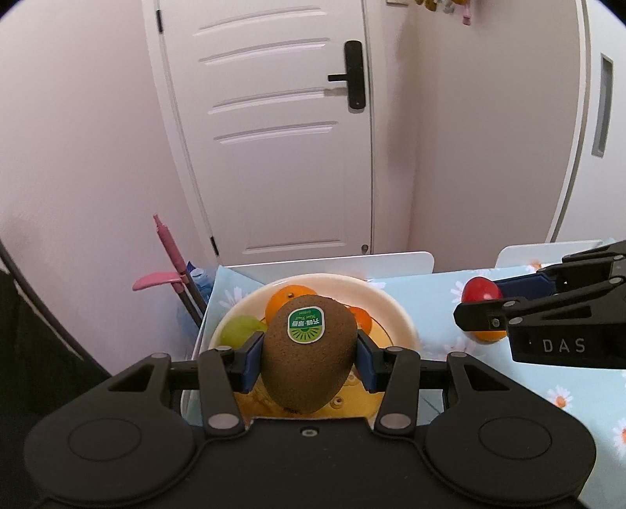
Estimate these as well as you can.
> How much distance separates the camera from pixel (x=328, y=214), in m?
1.302 meters
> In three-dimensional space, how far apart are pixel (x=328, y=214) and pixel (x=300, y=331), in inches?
47.4 inches
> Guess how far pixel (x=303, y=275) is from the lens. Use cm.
34.0 centimeters
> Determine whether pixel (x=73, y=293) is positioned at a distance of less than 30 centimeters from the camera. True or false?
false
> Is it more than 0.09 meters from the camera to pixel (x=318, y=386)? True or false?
true
